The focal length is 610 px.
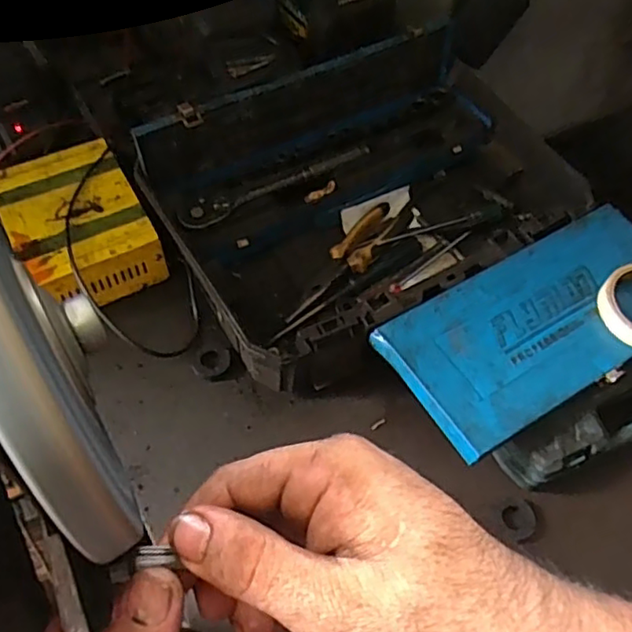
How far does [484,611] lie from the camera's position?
18.1cm

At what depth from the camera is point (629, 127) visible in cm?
176.4

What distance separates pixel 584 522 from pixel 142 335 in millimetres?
479

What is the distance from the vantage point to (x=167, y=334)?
65.6cm

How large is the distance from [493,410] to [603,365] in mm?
122

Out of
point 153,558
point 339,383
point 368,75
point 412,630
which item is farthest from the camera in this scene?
point 368,75

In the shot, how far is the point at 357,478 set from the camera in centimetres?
19.4

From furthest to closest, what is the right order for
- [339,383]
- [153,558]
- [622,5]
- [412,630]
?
[622,5], [339,383], [153,558], [412,630]

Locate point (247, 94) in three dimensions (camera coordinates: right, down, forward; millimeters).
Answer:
(-77, -249, 690)

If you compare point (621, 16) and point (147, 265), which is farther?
point (621, 16)

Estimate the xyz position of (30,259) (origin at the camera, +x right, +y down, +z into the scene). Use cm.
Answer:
(-29.1, -5.8, 62.4)

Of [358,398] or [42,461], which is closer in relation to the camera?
[42,461]

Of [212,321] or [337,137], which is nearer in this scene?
[212,321]

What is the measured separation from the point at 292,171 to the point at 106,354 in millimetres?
295

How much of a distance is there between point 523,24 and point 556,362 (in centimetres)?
62.0

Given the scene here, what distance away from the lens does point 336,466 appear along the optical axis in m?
0.199

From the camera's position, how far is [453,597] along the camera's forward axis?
179 millimetres

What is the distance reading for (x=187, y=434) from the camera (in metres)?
0.607

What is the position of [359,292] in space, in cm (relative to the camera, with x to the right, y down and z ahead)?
(4.8, -2.6, 67.6)

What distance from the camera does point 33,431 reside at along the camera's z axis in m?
0.137

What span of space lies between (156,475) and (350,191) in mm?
397

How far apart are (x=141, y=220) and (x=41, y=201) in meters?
0.115

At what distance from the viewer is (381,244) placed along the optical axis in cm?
68.8
